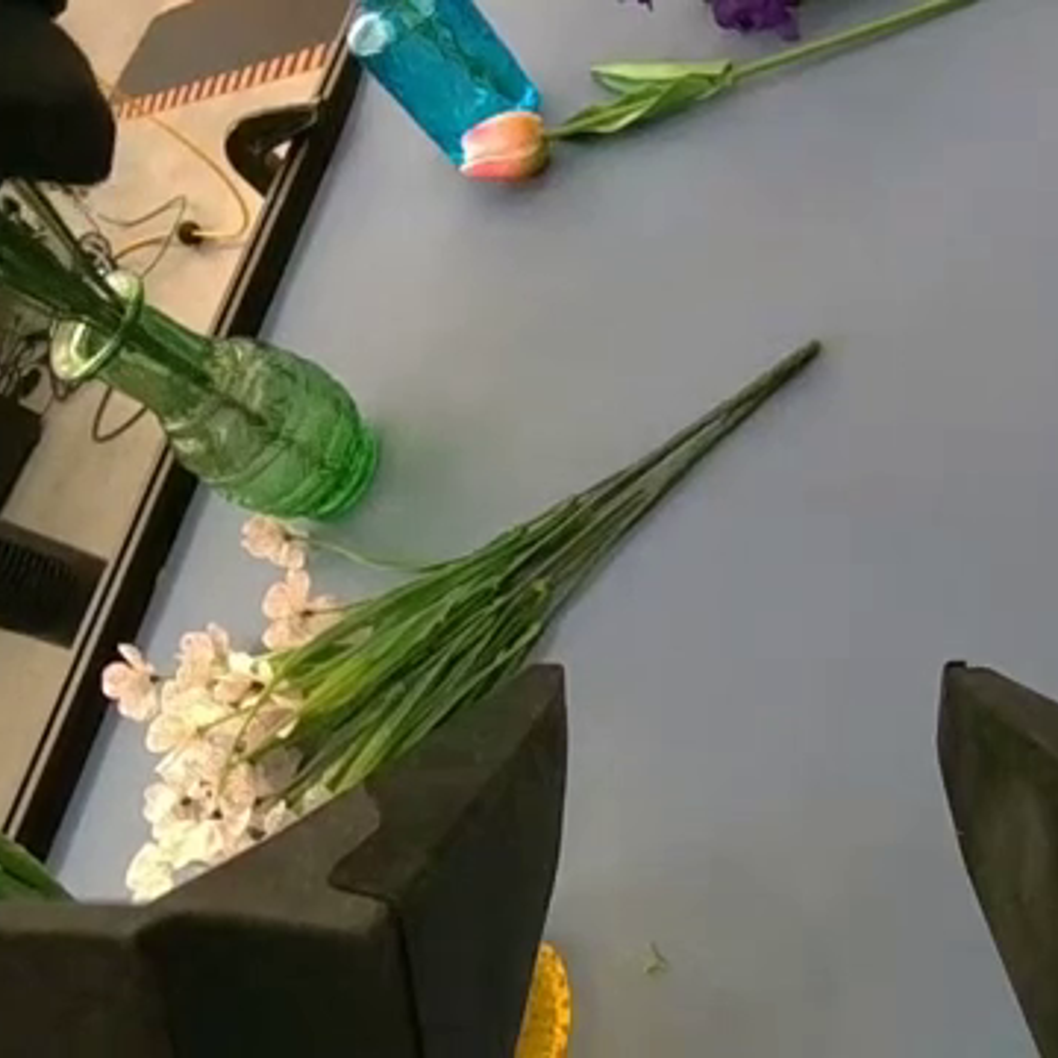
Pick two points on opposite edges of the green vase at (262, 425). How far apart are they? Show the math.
Physical size: about 12.4 cm
Edges: (117, 329), (362, 492)
Apparent size = sqrt((362 - 117)^2 + (492 - 329)^2) = 294 px
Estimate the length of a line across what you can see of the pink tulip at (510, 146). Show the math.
Physical size: about 4.3 cm
Edges: (462, 146), (545, 146)
Apparent size = 545 - 462 = 83 px
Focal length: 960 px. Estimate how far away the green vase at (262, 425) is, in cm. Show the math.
Depth = focal length * physical size / apparent size = 960 * 12.4 / 294 = 40.5 cm
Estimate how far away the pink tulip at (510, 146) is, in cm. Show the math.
Depth = focal length * physical size / apparent size = 960 * 4.3 / 83 = 49.7 cm
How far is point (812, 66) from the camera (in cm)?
43.0
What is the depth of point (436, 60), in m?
0.48
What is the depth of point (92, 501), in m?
2.25
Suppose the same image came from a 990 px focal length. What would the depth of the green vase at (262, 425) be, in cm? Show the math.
Depth = focal length * physical size / apparent size = 990 * 12.4 / 294 = 41.8 cm
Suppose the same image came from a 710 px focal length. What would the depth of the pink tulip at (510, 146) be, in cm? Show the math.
Depth = focal length * physical size / apparent size = 710 * 4.3 / 83 = 36.8 cm
